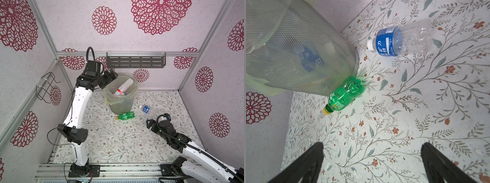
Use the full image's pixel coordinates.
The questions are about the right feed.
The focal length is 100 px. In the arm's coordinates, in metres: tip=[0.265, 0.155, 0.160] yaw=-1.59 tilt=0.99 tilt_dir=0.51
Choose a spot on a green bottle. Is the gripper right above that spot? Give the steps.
Green bottle: pixel (344, 94)
Going straight down, the gripper lands at: (419, 139)
Offset right in the picture ~ -0.170 m
Offset up in the picture ~ 0.105 m
Picture right, in the arm's axes = (cos(yaw), sin(yaw)) = (cos(-1.59), sin(-1.59)) = (-0.019, -1.000)
Picture up, in the arm's axes = (-sin(yaw), cos(yaw)) = (1.000, -0.019)
Move = offset right * picture right + offset up * picture up = -0.170 * (-0.019, -1.000) + 0.105 * (1.000, -0.019) = (0.108, 0.168) m
Target = tip + move = (0.265, 0.155) + (0.108, 0.168) = (0.373, 0.323) m
Distance to move = sqrt(0.108**2 + 0.168**2) = 0.200 m
Lined up (within 0.02 m)? 0.200 >= 0.02, so no
